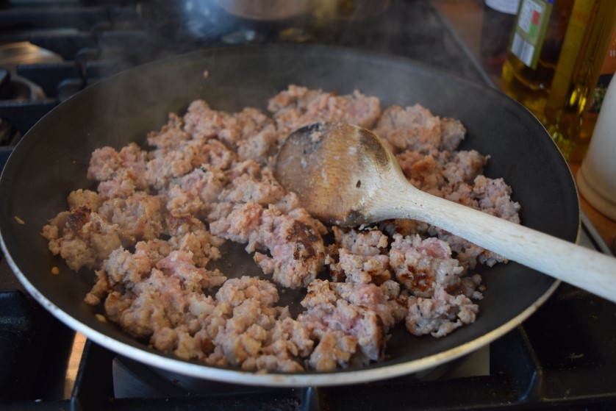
the cooked meat chunk seen at 424,265 broader than 8.7 cm Answer: no
